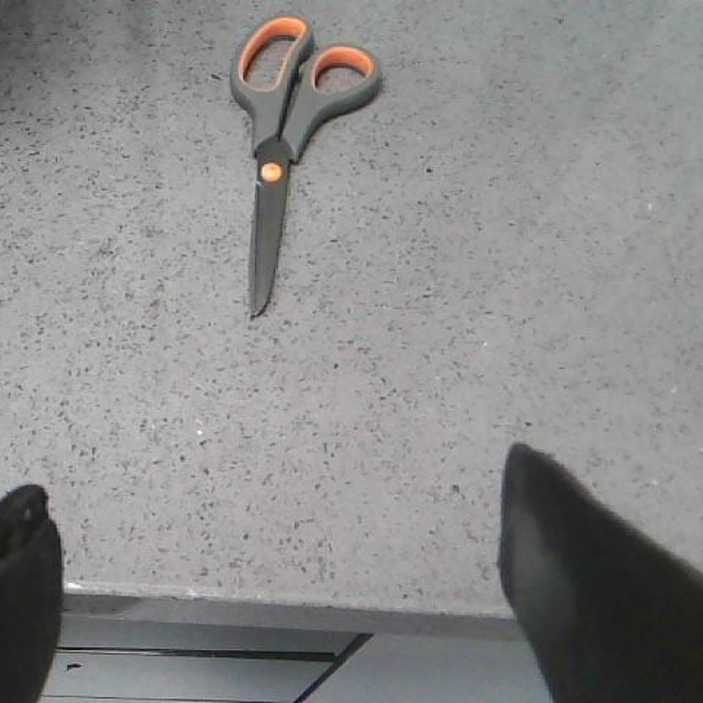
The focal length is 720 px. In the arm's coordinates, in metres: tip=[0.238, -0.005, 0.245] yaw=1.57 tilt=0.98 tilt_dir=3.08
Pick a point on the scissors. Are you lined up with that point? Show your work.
Scissors: pixel (286, 123)
Spot straight below the gripper: (253, 690)
Gap right in the picture ≈ 0.014 m
Gap up in the picture ≈ 0.260 m
Picture right, in the arm's axes = (cos(yaw), sin(yaw)) = (cos(1.57), sin(1.57)) = (0.001, 1.000)
Picture up, in the arm's axes = (-sin(yaw), cos(yaw)) = (-1.000, 0.001)
Move = gap right * picture right + gap up * picture up = 0.014 * (0.001, 1.000) + 0.260 * (-1.000, 0.001) = (-0.260, 0.014) m
New position = tip + move = (0.238, -0.005) + (-0.260, 0.014) = (-0.022, 0.009) m
Length of the move = sqrt((-0.260)^2 + 0.014^2) = 0.260 m
Lined up (within 0.02 m)? 0.260 >= 0.02, so no
